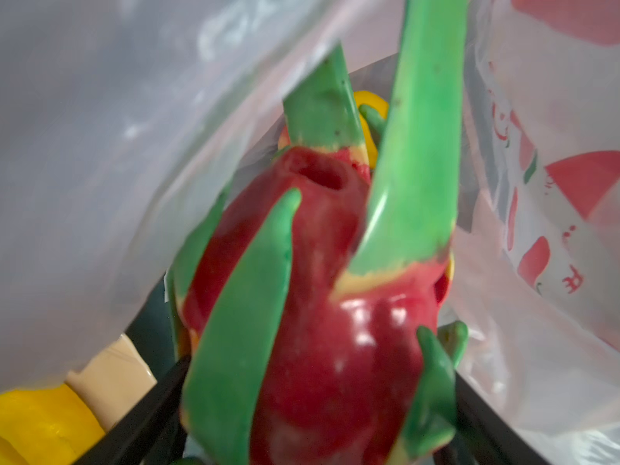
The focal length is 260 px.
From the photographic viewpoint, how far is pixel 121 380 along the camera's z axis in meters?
0.201

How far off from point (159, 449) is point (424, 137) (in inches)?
4.03

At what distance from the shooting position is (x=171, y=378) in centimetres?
8.0

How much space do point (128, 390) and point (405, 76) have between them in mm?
266

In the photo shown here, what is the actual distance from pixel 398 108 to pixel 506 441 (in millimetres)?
75

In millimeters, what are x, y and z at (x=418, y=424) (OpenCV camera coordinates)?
(27, 45, 66)

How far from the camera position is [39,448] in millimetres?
174

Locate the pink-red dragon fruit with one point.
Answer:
[338, 322]

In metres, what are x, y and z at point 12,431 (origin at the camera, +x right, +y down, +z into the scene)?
(-0.198, 0.124, 0.171)

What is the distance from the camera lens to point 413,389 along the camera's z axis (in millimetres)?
69

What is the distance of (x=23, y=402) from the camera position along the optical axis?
0.174 meters

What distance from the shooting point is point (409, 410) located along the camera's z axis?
68 millimetres

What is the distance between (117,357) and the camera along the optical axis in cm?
19.0

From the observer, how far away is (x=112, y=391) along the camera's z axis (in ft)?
0.681

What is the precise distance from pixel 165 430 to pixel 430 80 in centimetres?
10.9

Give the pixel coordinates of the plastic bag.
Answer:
(580, 241)
